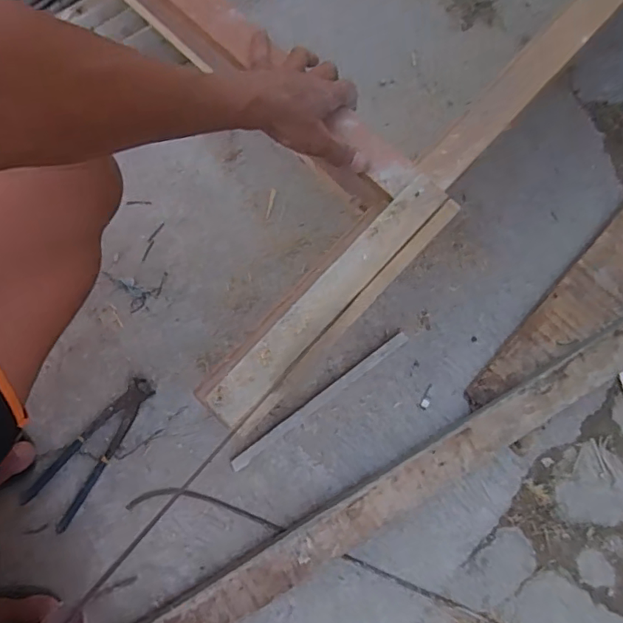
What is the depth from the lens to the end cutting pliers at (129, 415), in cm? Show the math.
Edge pixels: (134, 377), (24, 505)
Real size across the view ≈ 22.5 cm
Size in pixels = √((134 − 24)² + (505 − 377)²) = 169 px
Focal length ≈ 540 px
Distance from the camera = focal length × real size ÷ size in pixels = 540 × 22.5 ÷ 169 = 71.9 cm
